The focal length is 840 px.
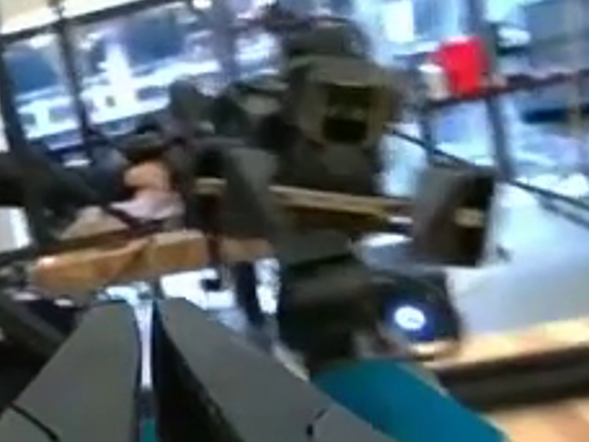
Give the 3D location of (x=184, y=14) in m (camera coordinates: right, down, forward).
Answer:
(-0.576, -1.084, 4.400)

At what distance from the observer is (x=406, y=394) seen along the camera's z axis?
70.5 centimetres

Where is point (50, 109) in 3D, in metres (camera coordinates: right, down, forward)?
(-1.198, -0.551, 4.027)

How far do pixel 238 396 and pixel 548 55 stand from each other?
4752 millimetres

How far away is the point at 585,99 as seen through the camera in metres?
4.633

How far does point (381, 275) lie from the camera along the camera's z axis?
749mm

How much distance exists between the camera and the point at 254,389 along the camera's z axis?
0.083 metres

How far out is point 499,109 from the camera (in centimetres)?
459.1

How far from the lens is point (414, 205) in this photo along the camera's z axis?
53.3 cm

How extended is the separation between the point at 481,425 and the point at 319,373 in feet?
0.567

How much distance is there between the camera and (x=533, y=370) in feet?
2.652

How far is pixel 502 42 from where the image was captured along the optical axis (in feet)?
15.013

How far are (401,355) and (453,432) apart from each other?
160 mm

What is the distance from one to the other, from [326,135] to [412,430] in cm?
26.7

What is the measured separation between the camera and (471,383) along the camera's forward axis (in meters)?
0.798

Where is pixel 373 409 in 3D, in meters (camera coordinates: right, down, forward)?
(0.059, 0.154, 0.731)
